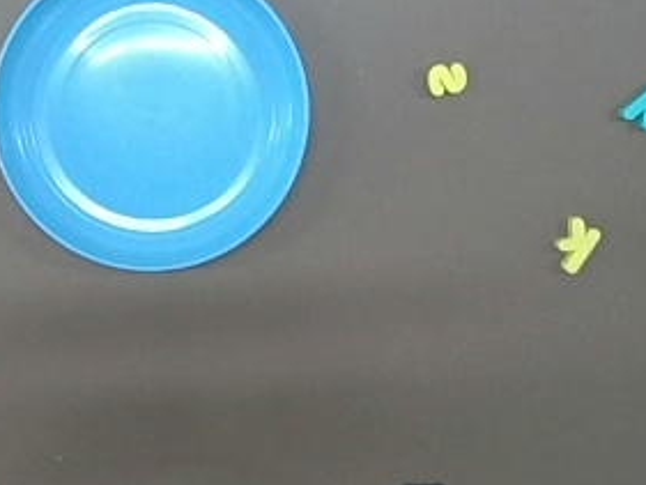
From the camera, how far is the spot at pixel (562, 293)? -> 620 mm
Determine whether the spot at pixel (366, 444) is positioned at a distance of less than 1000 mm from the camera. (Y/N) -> Y
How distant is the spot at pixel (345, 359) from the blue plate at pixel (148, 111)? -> 209 mm
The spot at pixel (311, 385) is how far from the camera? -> 604 mm
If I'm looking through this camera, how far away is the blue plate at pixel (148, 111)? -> 554 mm
